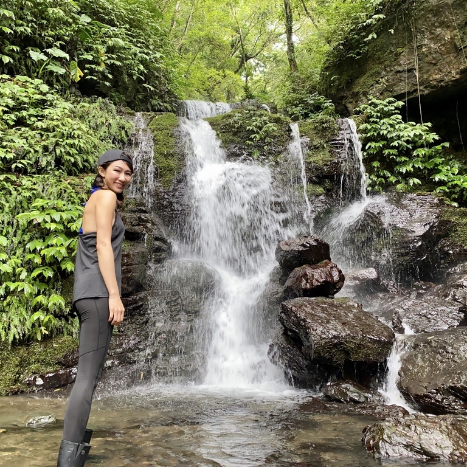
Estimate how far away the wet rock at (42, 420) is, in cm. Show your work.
Endpoints: (25, 423), (56, 418)
Real span ≈ 30.4 cm
Span in pixels = √((56 - 25)² + (423 - 418)²) = 31 px
Focal length ≈ 340 px
Depth = focal length × real span / span in pixels = 340 × 30.4 / 31 = 333.4 cm
